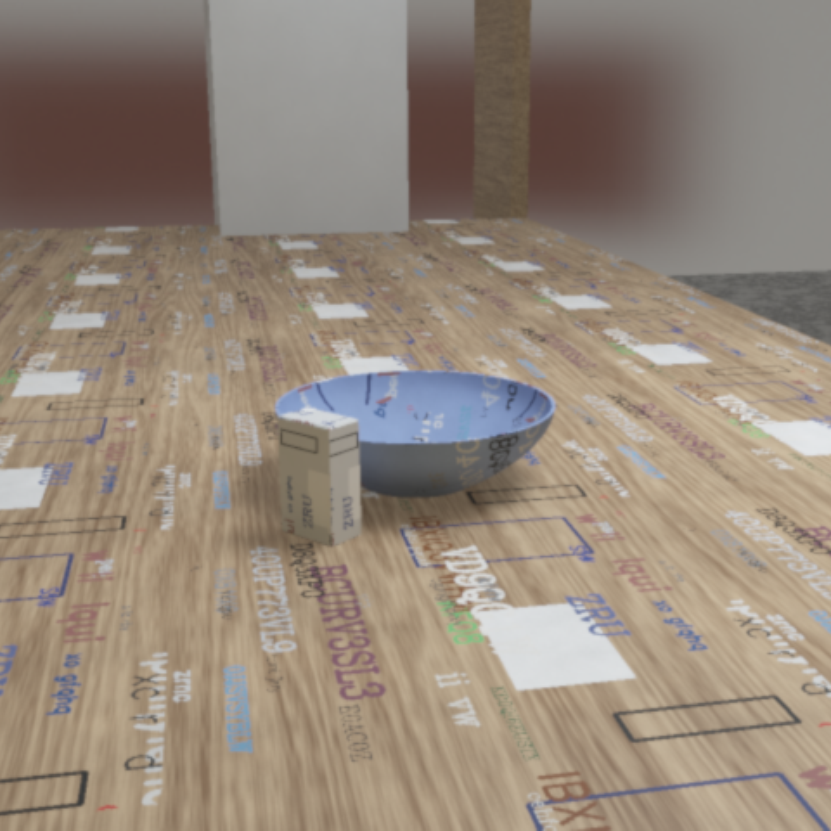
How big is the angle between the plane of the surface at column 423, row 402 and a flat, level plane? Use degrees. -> 50
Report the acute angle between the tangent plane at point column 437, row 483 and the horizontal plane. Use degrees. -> 37
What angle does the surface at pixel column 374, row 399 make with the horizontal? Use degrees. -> 54
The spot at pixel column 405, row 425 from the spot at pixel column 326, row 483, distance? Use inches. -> 5.7
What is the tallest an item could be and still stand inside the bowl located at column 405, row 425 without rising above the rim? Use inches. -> 1.4
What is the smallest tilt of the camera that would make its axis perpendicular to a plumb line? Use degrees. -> 16
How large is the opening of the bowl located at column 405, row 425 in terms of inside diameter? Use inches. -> 5.3
